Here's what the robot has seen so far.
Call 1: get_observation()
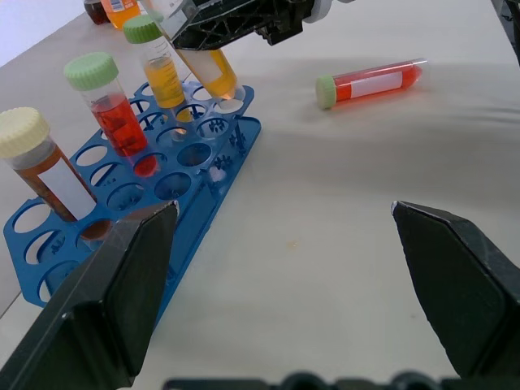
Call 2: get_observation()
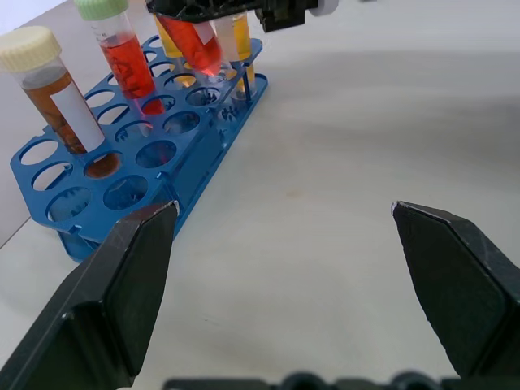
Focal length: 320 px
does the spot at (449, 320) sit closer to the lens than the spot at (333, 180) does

Yes

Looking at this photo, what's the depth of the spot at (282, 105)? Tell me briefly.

Depth: 31.2 cm.

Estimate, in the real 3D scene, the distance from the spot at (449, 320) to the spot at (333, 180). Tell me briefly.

Somewhere around 16.7 cm.

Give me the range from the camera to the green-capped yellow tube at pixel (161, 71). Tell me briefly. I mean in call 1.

About 28.5 cm from the camera.

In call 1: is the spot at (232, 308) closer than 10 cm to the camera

No

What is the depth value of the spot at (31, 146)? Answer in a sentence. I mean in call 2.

I'd estimate 23.5 cm.

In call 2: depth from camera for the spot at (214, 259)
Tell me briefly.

21.1 cm or so.

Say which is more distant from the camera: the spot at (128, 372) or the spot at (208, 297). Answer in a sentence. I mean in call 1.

I think the spot at (208, 297).

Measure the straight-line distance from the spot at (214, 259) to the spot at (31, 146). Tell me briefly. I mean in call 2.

Close to 16.2 cm.

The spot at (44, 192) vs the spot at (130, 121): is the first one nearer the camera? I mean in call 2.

Yes

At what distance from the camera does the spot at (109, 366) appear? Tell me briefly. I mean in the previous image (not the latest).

Roughly 6.4 cm.

